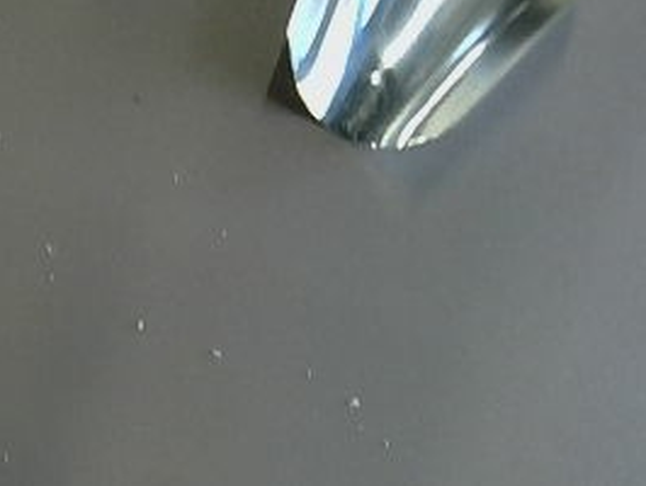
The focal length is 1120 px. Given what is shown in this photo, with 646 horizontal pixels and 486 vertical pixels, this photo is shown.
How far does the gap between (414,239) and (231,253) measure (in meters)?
0.067

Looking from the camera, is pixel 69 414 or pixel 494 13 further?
pixel 494 13

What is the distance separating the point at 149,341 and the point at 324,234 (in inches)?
2.94

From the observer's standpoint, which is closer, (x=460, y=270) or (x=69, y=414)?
(x=69, y=414)

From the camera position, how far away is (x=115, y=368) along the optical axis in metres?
0.391

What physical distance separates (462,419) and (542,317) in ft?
0.157

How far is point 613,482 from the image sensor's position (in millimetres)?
413

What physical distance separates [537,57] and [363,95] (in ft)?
0.238

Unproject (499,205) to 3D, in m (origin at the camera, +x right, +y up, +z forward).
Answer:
(0.063, 0.014, 0.427)

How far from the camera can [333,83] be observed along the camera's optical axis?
41.2 centimetres

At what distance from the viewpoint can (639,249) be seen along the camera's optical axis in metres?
0.432

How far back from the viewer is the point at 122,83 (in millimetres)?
412

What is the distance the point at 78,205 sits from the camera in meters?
0.400

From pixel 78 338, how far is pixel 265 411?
71 millimetres

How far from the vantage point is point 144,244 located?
1.318 ft

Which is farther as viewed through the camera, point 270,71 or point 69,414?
point 270,71

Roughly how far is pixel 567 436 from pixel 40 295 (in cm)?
19.4

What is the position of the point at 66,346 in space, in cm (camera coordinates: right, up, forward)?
(-9.0, -3.7, 39.0)

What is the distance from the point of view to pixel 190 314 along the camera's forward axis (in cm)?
40.0

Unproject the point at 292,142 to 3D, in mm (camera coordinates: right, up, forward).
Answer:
(-12, 37, 419)

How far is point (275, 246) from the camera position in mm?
410
